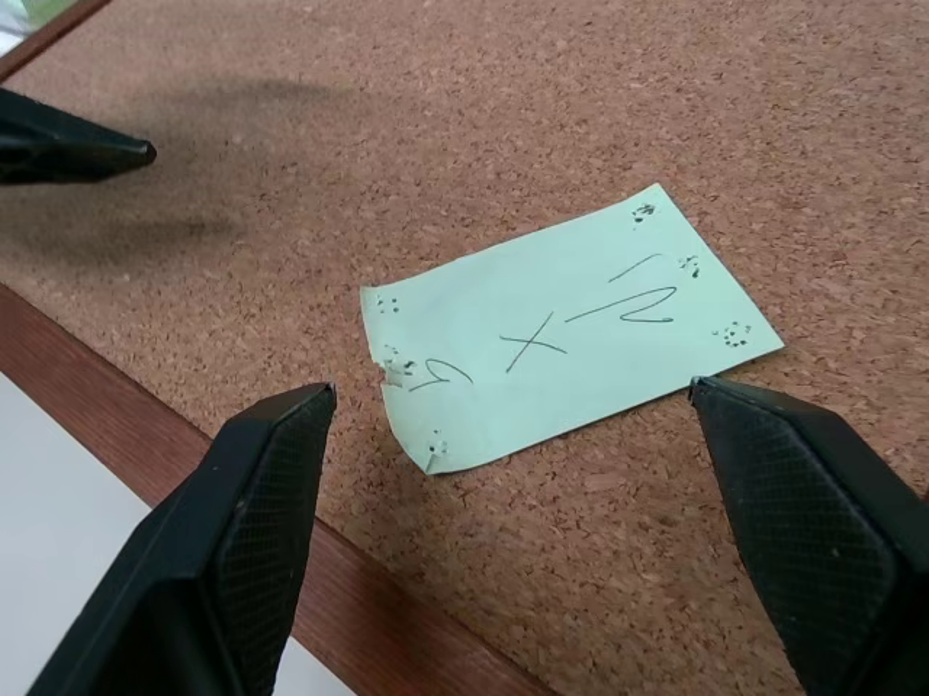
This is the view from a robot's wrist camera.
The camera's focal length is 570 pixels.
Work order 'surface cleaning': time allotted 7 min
Estimate the physical length of the green note at 558,340 from the picture. Report lengths in centimeters. Digits only.
Answer: 7.7
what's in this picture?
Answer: A pale green paper note with handwritten marks and small holes near its edges lies on a brown-framed cork board, with black gripper fingers in view.
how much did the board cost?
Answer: can't tell from the photo
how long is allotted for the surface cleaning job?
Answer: 7 min
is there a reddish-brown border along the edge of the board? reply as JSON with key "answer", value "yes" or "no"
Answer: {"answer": "yes"}
